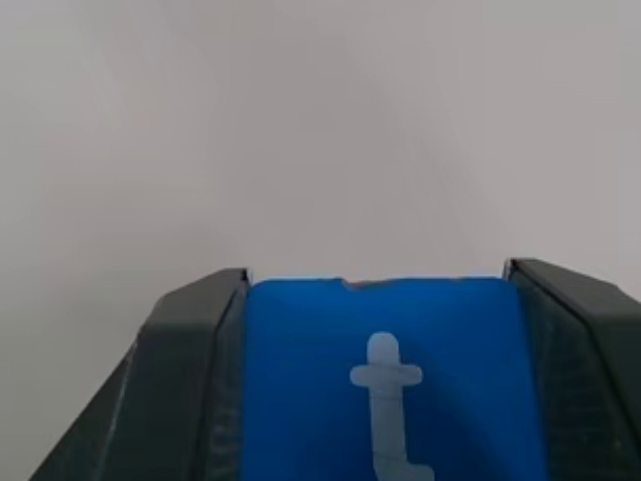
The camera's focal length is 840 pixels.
(1) From where this photo was taken, how far away is the point at x=397, y=439? Tell me briefly.
Solution: 0.087 meters or so.
(2) Range to the point at x=283, y=311? Tell me briefly.
Solution: Estimated at 0.098 meters.
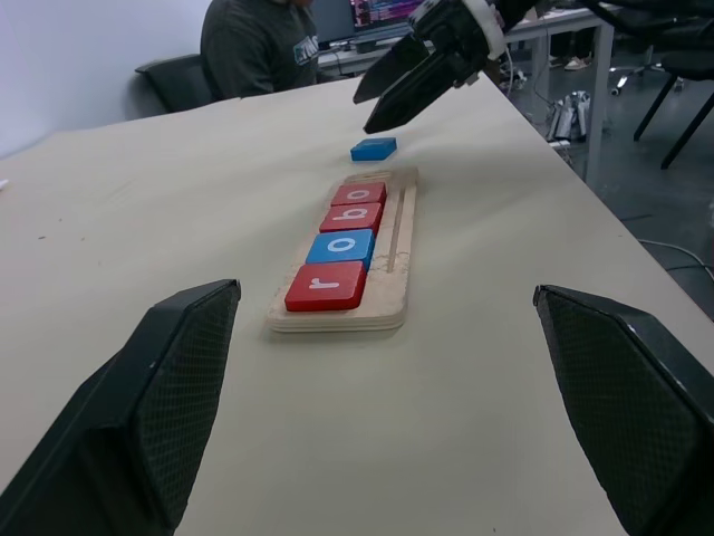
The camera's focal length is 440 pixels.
(3) From where this photo was taken, how far away is the point at x=319, y=341? Tell me briefly.
Solution: 0.188 meters or so.
(4) Range to the point at x=531, y=176? Tell me briefly.
Solution: Estimated at 0.285 meters.
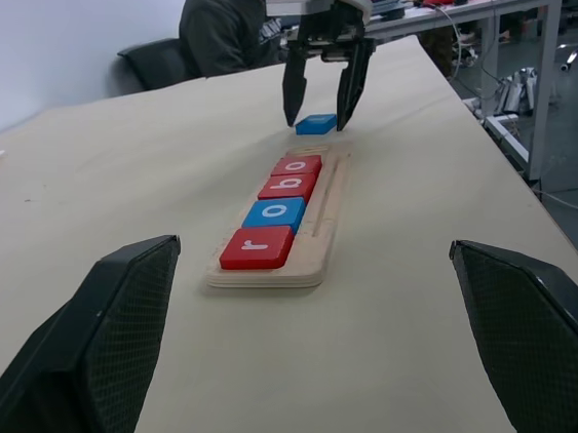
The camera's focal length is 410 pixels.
(5) From where this photo was taken, how far away is the point at x=331, y=33? Tell me briefly.
Solution: 0.328 meters or so.
(6) Range to the point at x=110, y=383? Tell me briefly.
Solution: Estimated at 0.063 meters.
